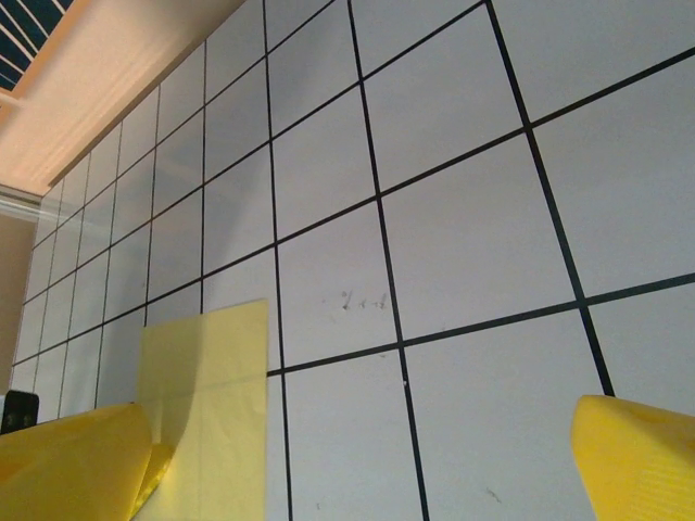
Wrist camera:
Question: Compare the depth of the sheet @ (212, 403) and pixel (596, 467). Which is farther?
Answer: It would be the sheet @ (212, 403).

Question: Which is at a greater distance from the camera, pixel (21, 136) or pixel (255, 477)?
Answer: That's pixel (21, 136).

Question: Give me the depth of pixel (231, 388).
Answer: That's 33.9 cm.

